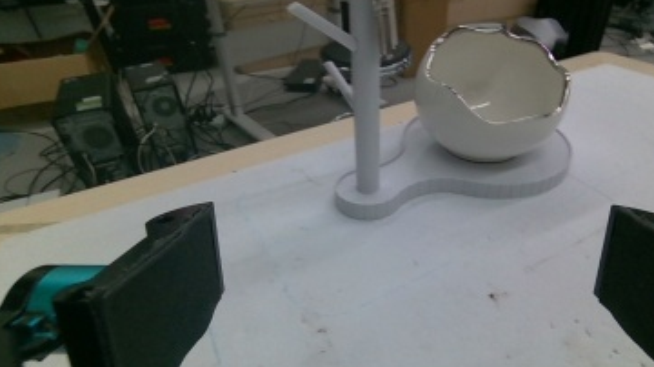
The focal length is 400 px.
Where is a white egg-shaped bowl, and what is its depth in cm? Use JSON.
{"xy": [493, 80], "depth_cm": 40.1}
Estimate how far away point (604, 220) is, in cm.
32.2
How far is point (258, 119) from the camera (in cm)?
194.7
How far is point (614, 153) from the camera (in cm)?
40.5
